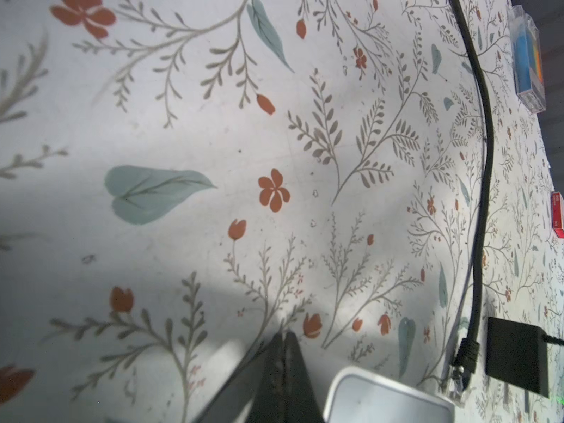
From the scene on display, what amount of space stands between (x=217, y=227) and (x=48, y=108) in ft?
0.187

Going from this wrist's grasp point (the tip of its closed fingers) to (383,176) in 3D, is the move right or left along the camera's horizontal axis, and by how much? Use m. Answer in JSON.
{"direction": "right", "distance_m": 0.065}

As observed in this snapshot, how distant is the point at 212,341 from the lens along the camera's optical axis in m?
0.085

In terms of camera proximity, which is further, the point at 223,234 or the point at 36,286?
the point at 223,234

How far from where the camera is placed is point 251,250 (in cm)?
9.7

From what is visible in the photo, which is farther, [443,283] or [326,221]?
[443,283]

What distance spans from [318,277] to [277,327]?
0.029 m

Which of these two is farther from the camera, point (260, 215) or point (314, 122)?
point (314, 122)

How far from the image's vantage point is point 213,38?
3.78 inches

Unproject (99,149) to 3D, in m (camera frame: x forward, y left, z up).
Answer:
(0.072, 0.055, 0.017)

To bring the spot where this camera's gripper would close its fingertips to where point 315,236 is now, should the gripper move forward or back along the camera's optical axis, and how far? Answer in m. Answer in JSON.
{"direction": "forward", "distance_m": 0.022}

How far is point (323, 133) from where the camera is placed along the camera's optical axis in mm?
126

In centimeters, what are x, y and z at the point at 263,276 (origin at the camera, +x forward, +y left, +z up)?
(9.8, 0.8, -2.5)

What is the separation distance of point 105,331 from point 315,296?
0.263ft

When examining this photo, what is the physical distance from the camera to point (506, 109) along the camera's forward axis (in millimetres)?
330

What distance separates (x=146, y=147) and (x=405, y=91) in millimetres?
182

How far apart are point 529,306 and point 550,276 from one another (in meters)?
0.139

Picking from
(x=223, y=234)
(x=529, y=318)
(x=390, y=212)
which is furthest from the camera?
(x=529, y=318)

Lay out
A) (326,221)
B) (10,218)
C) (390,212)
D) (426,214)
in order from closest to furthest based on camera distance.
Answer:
(10,218) → (326,221) → (390,212) → (426,214)

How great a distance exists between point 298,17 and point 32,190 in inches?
5.14

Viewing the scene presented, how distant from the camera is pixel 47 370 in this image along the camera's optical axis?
0.062 metres

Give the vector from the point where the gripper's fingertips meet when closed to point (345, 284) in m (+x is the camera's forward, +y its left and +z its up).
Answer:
(0.030, -0.033, 0.015)

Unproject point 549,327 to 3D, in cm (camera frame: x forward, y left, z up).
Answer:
(34.7, -39.5, -16.0)

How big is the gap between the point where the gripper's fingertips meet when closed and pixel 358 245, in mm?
67

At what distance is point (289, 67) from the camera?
0.385 feet

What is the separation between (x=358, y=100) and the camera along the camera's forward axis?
0.145 meters

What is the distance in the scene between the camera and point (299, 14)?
12.4 centimetres
